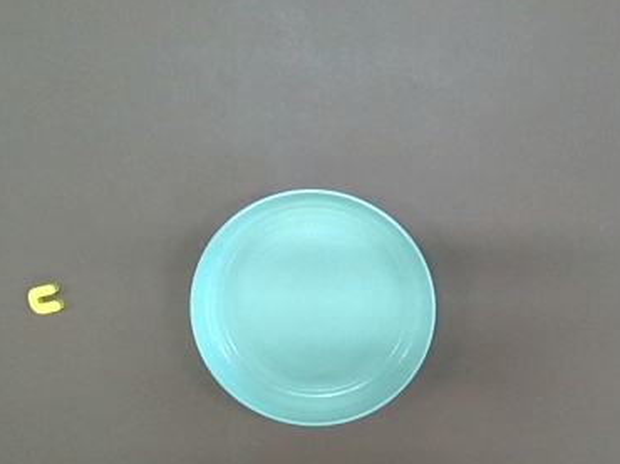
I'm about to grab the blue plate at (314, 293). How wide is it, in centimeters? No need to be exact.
20
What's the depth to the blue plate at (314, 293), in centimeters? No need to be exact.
54
